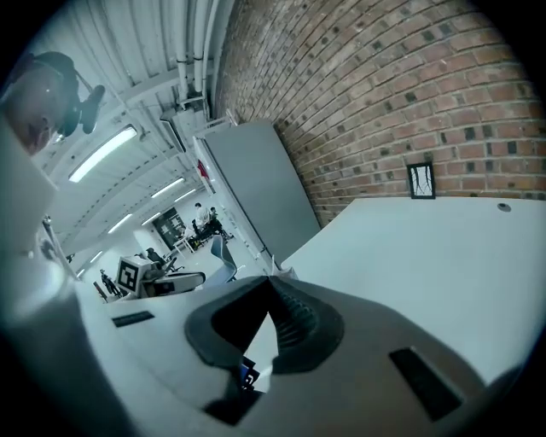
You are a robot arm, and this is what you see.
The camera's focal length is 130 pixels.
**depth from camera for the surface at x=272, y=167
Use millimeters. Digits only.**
875

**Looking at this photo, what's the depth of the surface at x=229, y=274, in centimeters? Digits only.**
125.0

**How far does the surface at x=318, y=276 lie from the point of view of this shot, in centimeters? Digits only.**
39.3

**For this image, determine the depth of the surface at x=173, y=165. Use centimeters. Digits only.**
319.6

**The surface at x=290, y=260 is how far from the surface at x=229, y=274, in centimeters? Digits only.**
98.3

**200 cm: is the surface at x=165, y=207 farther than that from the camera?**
Yes

